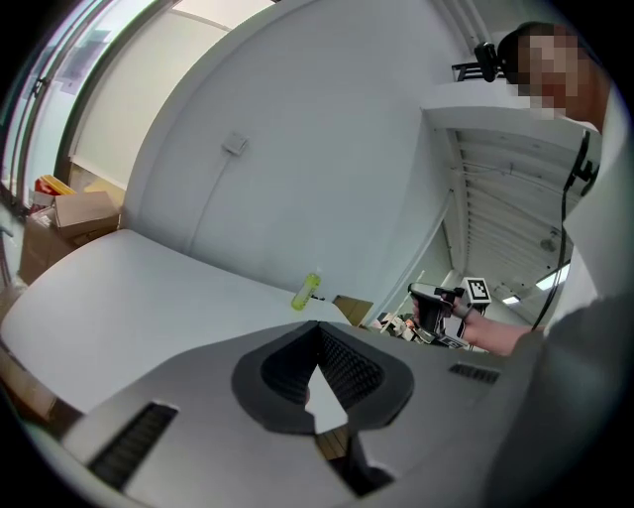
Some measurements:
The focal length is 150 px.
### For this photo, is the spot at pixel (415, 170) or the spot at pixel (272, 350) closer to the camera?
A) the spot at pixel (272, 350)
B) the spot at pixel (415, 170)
A) the spot at pixel (272, 350)

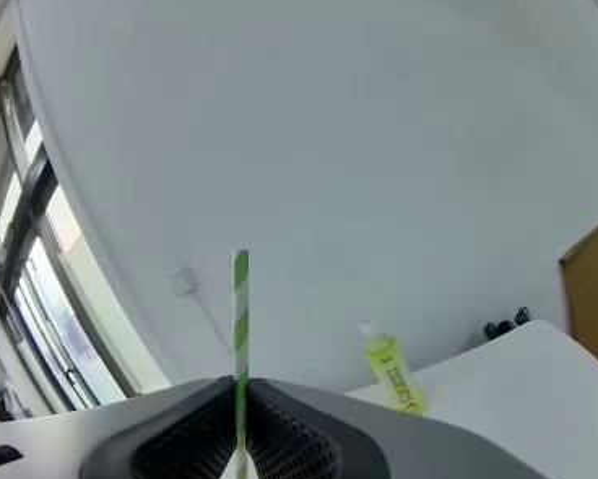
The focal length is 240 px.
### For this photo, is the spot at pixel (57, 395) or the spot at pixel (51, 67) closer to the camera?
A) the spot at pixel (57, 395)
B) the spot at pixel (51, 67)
B) the spot at pixel (51, 67)

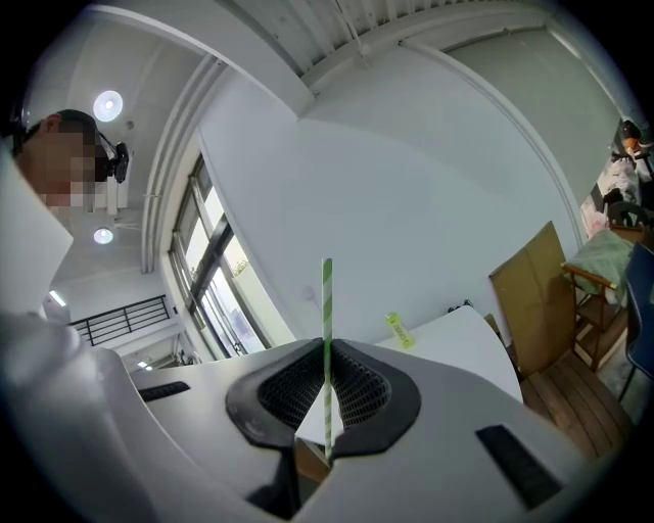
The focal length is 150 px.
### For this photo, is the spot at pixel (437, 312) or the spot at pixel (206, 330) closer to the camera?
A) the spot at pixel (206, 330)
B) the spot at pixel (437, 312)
B) the spot at pixel (437, 312)

